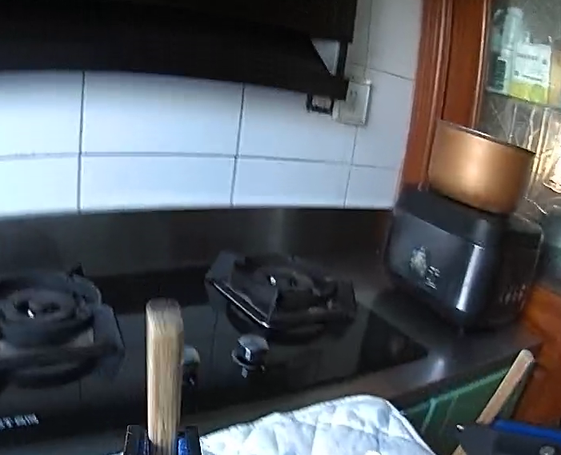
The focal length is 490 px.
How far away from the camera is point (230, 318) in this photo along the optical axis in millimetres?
805

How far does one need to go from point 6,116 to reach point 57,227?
22.7cm

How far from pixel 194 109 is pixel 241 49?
154mm

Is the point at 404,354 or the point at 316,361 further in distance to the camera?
the point at 404,354

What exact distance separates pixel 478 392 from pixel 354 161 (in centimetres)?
62.6

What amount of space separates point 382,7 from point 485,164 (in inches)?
20.08

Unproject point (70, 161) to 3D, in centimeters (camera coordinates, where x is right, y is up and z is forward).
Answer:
(-37.3, 13.1, 84.0)

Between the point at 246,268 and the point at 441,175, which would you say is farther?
the point at 441,175

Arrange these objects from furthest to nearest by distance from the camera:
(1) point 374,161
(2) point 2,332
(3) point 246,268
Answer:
(1) point 374,161 > (3) point 246,268 > (2) point 2,332

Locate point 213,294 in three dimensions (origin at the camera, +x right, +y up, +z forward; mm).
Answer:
(-121, -121, 880)

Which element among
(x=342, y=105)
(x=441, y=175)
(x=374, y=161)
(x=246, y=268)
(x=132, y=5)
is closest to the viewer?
(x=132, y=5)

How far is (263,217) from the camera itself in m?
1.090

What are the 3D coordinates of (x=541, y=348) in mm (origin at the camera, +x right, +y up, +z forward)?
(613, -238, 999)

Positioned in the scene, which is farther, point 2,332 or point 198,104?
point 198,104

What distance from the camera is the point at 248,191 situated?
1.079 m

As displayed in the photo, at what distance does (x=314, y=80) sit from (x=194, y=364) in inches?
25.76

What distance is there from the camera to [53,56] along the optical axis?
70.9 centimetres

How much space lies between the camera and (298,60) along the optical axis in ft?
3.225

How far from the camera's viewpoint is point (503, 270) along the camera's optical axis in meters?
0.889

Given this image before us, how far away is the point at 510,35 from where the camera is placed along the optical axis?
1.096 meters

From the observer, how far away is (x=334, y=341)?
2.600ft

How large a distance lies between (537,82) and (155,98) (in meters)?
0.888

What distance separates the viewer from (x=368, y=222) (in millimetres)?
1281
